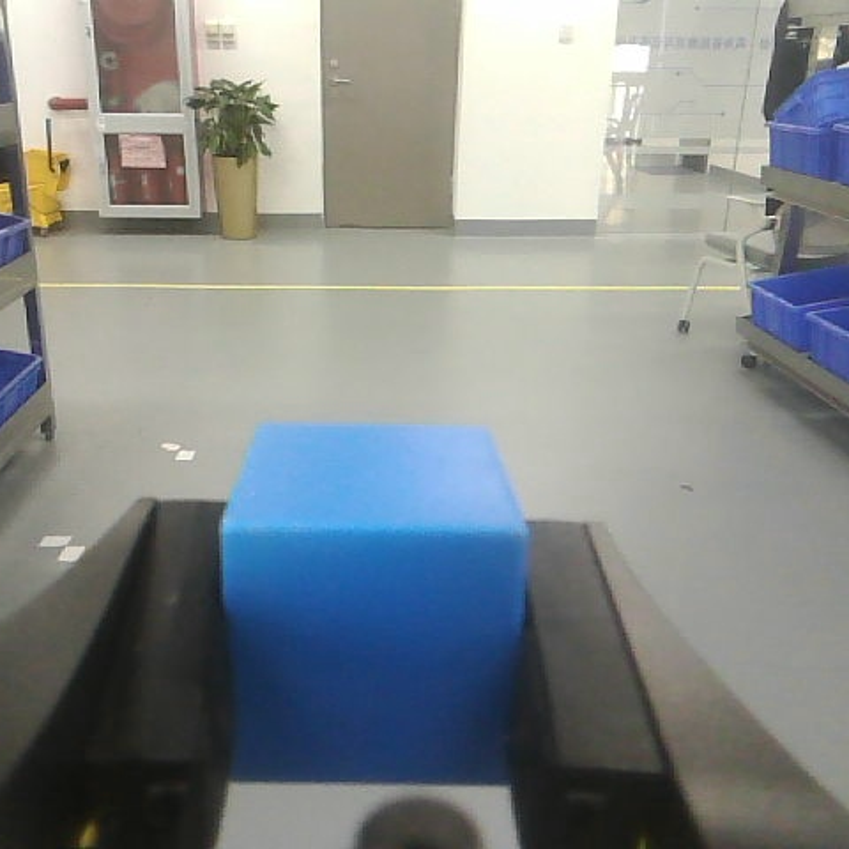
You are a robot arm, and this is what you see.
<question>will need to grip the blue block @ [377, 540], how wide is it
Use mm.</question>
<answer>about 31 millimeters</answer>
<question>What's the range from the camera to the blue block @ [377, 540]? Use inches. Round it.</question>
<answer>about 4 inches</answer>
